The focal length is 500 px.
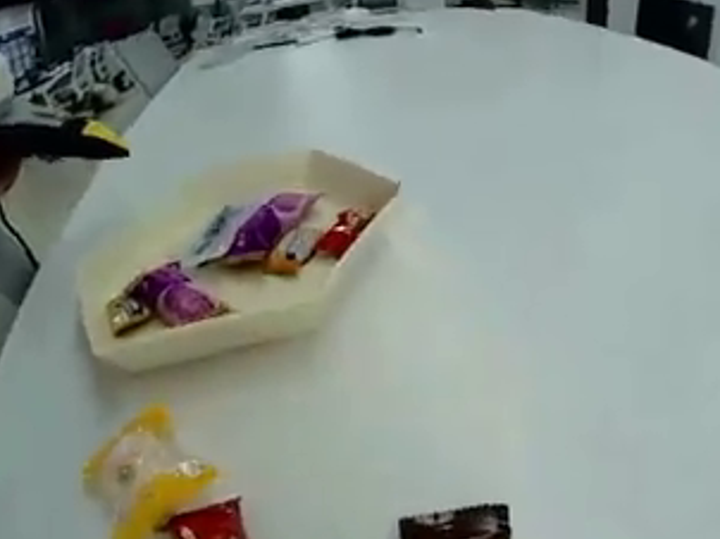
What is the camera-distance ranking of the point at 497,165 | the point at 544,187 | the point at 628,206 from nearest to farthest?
the point at 628,206, the point at 544,187, the point at 497,165

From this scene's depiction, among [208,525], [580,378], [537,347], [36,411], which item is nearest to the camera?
[208,525]

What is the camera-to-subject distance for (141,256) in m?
0.344

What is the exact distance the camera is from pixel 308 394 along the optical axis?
0.720 feet

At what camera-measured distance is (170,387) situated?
0.240 m

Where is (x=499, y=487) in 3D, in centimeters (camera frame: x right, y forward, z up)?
(5.0, 16.5, -7.9)

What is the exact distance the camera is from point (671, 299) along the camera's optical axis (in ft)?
0.780

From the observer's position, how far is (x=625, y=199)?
1.107 ft

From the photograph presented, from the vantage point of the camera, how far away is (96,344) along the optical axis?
23.6cm

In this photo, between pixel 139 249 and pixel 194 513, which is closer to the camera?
pixel 194 513

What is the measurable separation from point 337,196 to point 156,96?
2.793 feet

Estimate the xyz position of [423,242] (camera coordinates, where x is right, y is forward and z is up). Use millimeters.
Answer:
(38, 310, 17)

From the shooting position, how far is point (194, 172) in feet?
1.615

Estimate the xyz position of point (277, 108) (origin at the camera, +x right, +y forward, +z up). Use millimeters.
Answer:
(-115, 646, 217)

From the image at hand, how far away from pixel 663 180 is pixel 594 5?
3.565 m

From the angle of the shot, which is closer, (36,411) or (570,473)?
(570,473)

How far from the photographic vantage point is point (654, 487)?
15.0cm

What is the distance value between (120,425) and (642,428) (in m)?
0.244

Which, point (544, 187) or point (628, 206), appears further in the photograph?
point (544, 187)

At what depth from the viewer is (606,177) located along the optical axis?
36.8cm

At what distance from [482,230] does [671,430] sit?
177 mm

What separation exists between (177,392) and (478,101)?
47.2 cm

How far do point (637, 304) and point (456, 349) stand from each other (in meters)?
0.104
